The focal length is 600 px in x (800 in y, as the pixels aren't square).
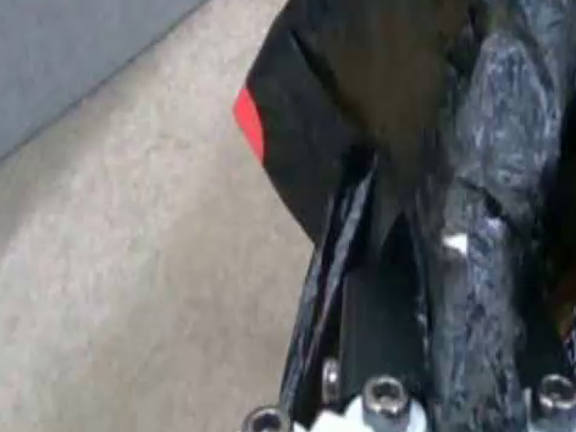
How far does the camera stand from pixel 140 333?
48.3 centimetres

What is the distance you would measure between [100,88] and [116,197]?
0.325 feet

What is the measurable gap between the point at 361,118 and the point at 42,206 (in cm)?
44.2

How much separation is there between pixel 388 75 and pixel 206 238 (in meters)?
0.395

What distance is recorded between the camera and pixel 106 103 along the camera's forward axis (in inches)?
23.29

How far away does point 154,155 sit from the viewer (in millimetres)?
564

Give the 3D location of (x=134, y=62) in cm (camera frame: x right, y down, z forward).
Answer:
(-14.7, -11.2, 61.6)

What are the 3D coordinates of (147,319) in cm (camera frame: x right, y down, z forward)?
(-10.9, 6.2, 48.9)

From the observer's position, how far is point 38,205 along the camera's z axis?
539 mm

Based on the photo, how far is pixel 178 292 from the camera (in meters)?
0.500

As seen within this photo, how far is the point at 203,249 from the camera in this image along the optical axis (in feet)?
1.702

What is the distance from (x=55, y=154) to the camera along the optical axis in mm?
563

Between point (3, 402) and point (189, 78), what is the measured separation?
276mm

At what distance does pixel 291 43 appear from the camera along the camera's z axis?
0.172 meters

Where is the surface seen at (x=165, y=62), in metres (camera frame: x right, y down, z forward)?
(-0.118, -0.113, 0.619)

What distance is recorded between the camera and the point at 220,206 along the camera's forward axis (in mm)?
539

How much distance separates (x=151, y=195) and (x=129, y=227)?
30 millimetres

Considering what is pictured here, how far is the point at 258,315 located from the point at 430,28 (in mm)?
382
